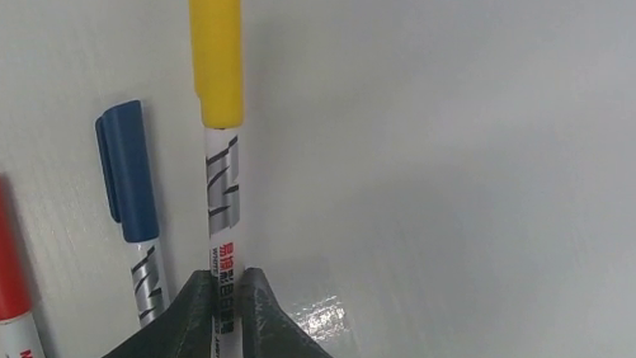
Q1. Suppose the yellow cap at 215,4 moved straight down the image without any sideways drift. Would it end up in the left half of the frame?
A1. Yes

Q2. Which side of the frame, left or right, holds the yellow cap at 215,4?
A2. Left

